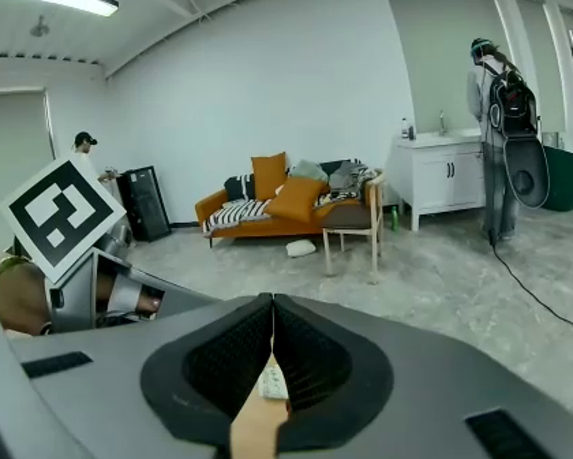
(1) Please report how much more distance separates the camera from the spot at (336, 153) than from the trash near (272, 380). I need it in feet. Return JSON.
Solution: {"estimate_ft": 5.2}
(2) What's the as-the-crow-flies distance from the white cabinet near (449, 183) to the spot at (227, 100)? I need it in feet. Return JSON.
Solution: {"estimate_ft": 7.9}
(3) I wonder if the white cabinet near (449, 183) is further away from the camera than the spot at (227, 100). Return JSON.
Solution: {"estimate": false}
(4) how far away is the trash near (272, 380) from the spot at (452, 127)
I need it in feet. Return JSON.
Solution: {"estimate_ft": 8.2}
